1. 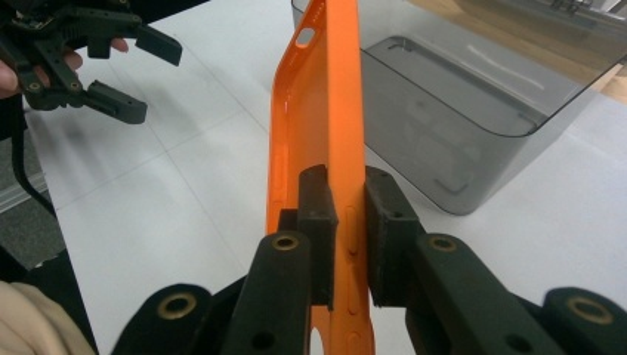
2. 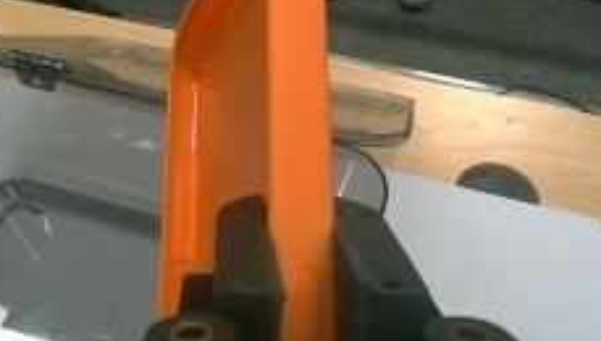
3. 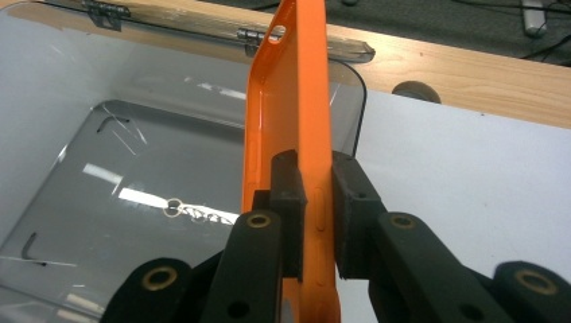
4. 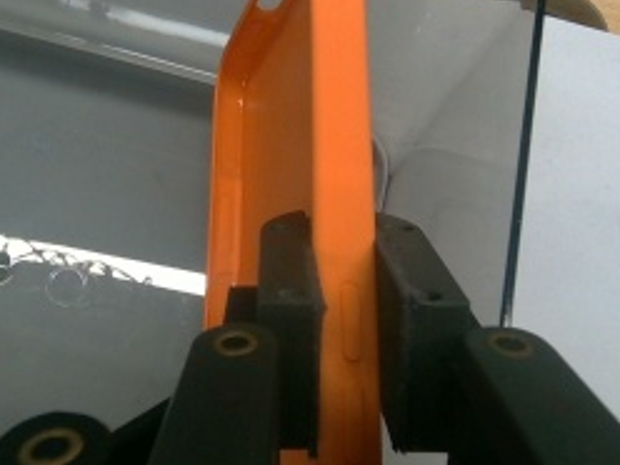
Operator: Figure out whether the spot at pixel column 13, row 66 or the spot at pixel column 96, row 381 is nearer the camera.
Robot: the spot at pixel column 96, row 381
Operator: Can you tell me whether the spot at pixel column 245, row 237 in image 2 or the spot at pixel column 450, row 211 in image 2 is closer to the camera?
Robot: the spot at pixel column 245, row 237 in image 2
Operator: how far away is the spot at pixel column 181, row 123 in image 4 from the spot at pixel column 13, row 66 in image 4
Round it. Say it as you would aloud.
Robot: six centimetres
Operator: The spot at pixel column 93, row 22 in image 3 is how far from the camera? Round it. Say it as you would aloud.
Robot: nineteen centimetres
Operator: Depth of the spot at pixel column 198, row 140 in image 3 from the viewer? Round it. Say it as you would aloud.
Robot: twenty-five centimetres
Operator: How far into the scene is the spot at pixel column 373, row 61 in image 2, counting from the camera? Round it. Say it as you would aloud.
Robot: one hundred thirty-seven centimetres
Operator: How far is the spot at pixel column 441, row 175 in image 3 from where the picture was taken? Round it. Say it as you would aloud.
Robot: twenty-four centimetres
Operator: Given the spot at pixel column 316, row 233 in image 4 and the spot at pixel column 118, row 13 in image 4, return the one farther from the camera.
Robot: the spot at pixel column 118, row 13 in image 4
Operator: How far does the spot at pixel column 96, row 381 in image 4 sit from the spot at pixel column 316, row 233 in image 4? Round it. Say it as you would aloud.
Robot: ten centimetres
